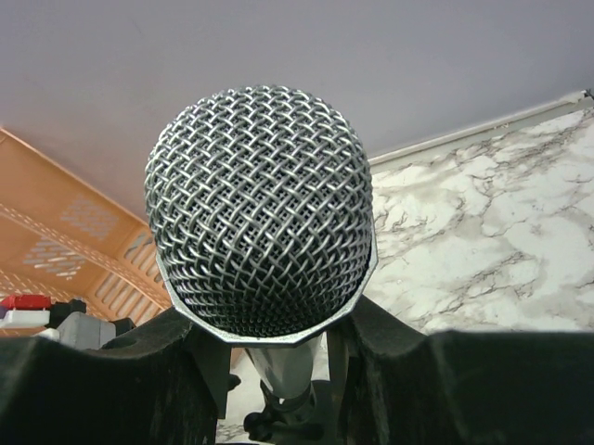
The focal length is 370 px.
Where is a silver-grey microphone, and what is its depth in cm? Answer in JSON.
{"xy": [258, 181], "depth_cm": 7.4}
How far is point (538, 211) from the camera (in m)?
0.464
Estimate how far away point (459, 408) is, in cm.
3.1
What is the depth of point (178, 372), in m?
0.066
